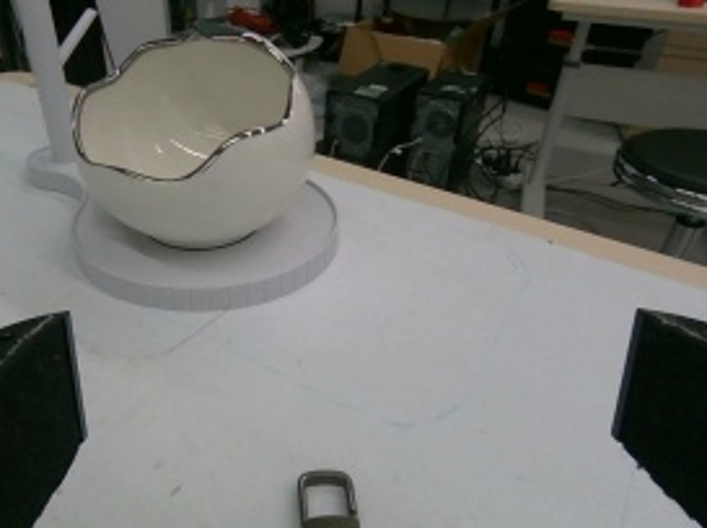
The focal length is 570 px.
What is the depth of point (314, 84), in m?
2.852
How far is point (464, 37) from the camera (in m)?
2.419
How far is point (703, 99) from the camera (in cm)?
160.1
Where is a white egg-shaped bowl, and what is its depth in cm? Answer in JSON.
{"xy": [192, 125], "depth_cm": 36.2}
